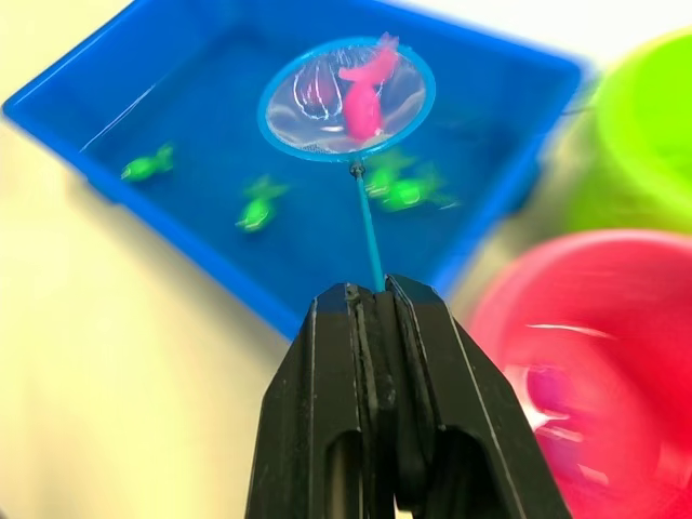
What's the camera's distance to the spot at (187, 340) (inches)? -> ~9.2 inches
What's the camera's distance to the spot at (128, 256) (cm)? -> ~26.4 centimetres
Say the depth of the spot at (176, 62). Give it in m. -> ~0.328 metres
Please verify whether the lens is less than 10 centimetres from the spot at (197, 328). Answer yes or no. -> No
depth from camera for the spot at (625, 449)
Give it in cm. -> ~17.5 centimetres
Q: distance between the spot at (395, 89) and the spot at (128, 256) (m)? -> ~0.193 metres
